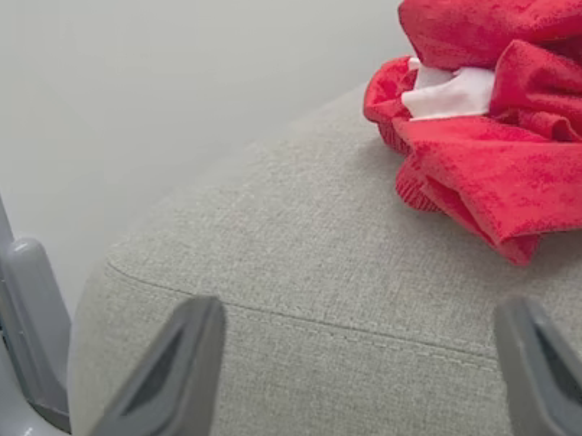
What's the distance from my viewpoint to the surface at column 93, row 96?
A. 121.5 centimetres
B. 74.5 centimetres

B. 74.5 centimetres

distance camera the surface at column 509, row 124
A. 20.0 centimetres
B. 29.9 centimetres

B. 29.9 centimetres

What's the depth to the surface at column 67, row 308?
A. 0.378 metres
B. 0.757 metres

B. 0.757 metres

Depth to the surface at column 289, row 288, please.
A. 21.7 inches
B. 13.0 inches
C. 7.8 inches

B. 13.0 inches

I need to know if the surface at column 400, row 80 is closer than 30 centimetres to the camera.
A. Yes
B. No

B. No

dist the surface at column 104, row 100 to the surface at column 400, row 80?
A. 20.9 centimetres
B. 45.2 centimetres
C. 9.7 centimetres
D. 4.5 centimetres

B. 45.2 centimetres

